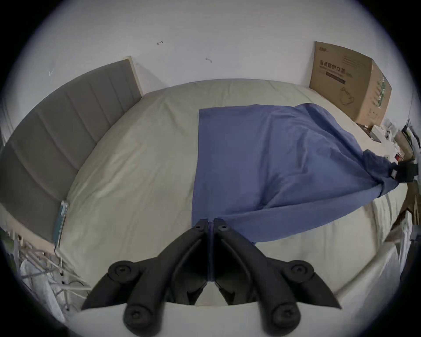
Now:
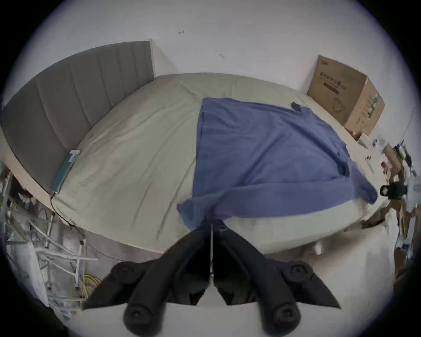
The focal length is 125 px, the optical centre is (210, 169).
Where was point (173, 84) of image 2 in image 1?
[158, 103]
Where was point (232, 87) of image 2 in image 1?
[225, 95]
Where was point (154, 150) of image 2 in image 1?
[131, 216]
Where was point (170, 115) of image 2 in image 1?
[149, 155]
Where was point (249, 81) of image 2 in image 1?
[244, 83]
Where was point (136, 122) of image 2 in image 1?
[113, 167]
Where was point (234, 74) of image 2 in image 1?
[226, 77]
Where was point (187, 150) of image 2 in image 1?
[168, 216]
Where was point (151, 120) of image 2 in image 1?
[128, 165]
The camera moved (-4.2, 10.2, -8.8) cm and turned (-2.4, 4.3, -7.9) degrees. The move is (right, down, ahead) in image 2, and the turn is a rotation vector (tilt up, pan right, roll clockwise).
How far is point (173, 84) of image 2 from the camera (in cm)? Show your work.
Same point in image 1: (158, 103)
Lens distortion: too large to triangulate
Depth ≈ 60.7 cm
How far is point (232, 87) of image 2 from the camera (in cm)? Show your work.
Same point in image 1: (225, 95)
Lens distortion: too large to triangulate
Depth ≈ 58.6 cm
